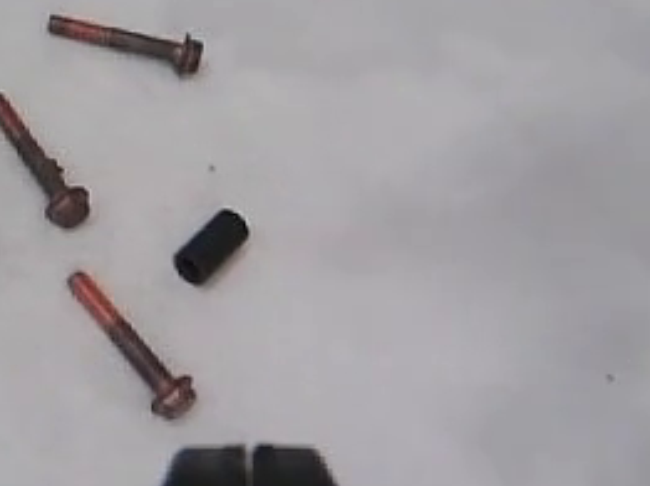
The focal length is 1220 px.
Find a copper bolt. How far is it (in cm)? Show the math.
Pixel: (174, 390)
Edge pixels: (93, 280), (184, 414)
Size in the image = √((184 - 93)² + (414 - 280)²) = 162 px
Actual size ≈ 6.8 cm
Distance = focal length · actual size / size in the image = 1220 · 6.8 / 162 = 51.2 cm
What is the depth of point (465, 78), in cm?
62.9
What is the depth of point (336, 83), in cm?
60.1
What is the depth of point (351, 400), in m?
0.51
